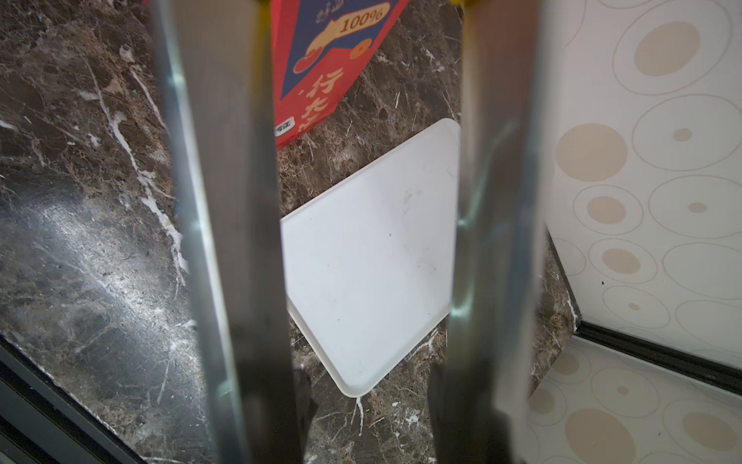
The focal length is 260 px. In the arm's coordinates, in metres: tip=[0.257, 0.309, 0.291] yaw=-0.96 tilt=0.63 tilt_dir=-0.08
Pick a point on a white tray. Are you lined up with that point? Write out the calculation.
White tray: at (369, 239)
Going straight down, the gripper lands at: (284, 272)
Gap right in the picture: about 0.122 m
Gap up in the picture: about 0.042 m
Picture right, in the arm's axes = (cos(yaw), sin(yaw)) = (cos(-0.96), sin(-0.96)) = (0.574, -0.819)
Picture up, in the arm's axes = (-sin(yaw), cos(yaw)) = (0.819, 0.574)
Move = gap right * picture right + gap up * picture up = 0.122 * (0.574, -0.819) + 0.042 * (0.819, 0.574) = (0.104, -0.076) m
New position = tip + move = (0.257, 0.309) + (0.104, -0.076) = (0.361, 0.233) m
Length of the move = sqrt(0.104^2 + (-0.076)^2) = 0.129 m
Lined up (within 0.02 m)? 0.129 >= 0.02, so no
